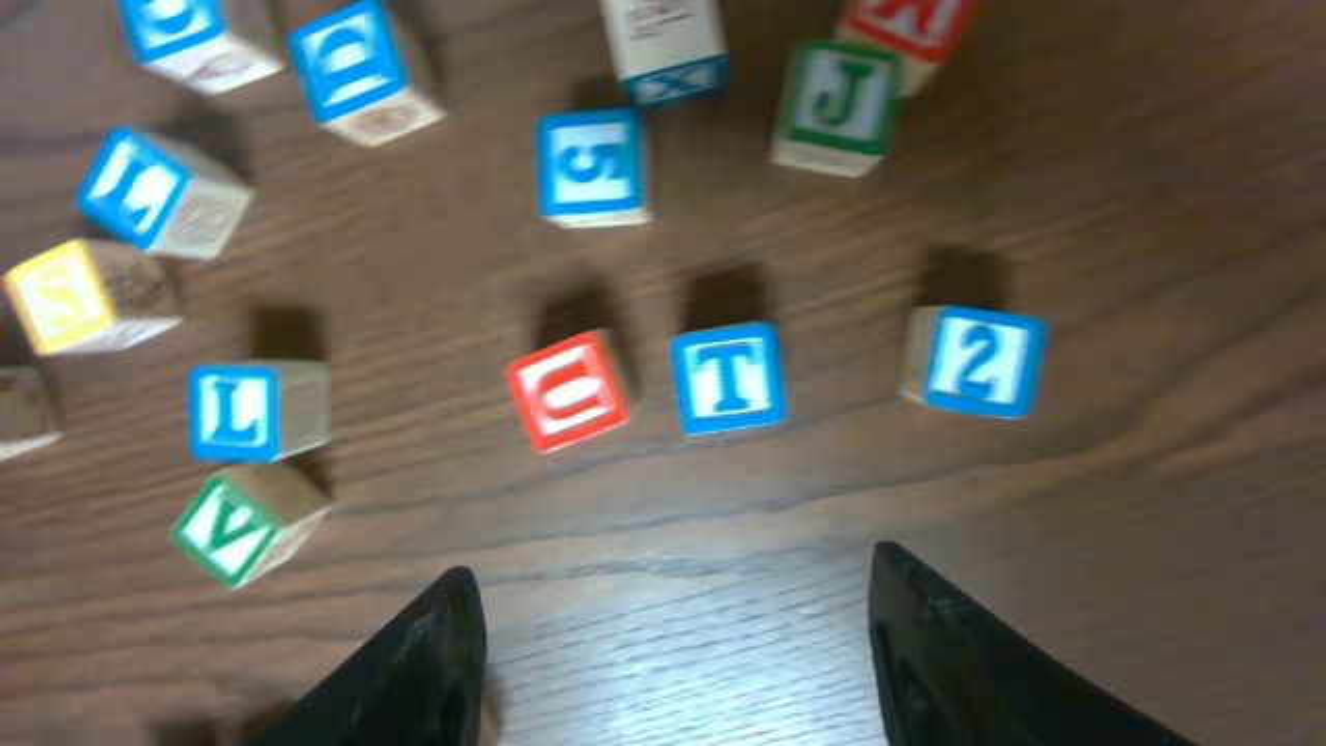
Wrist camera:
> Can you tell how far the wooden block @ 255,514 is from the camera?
Around 21.8cm.
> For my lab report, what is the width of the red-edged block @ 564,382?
I'd put it at 3.2cm.
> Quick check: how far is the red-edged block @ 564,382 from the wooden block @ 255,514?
roughly 11.2cm
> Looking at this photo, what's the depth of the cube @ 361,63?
Roughly 20.4cm from the viewpoint.
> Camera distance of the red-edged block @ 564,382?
Estimated at 20.6cm.
